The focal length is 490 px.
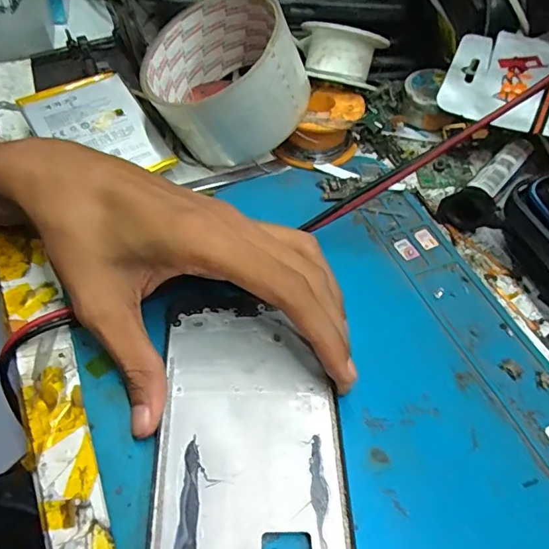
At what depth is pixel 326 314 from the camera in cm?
18.7

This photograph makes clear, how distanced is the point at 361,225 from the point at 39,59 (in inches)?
10.26

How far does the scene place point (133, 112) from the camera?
286mm

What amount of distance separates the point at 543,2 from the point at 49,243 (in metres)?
0.323

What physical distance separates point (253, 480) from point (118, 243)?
104 millimetres

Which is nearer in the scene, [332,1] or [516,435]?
[516,435]

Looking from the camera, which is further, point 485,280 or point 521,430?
point 485,280

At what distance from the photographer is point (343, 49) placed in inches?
11.45

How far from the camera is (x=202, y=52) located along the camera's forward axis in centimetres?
29.9

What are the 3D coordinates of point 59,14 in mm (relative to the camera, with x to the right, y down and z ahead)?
(-172, -207, 389)

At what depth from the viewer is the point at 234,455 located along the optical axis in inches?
7.29

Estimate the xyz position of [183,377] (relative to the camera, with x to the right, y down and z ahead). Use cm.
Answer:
(-3.9, 4.4, 20.6)

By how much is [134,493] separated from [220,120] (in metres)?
0.175

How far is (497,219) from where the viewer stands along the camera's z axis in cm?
27.9

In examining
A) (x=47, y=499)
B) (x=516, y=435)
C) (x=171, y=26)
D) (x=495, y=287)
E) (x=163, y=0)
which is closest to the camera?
(x=47, y=499)

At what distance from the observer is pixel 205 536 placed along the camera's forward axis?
169mm

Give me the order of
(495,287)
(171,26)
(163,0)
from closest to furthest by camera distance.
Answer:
(495,287) < (171,26) < (163,0)

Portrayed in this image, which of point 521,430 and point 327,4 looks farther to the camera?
point 327,4

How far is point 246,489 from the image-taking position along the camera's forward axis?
7.05 inches

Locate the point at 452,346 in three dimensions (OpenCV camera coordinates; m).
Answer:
(0.082, 0.033, 0.228)

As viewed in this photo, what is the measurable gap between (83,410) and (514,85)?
0.932 feet

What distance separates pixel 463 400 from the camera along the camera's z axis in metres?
0.213

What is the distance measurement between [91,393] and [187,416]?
0.143ft
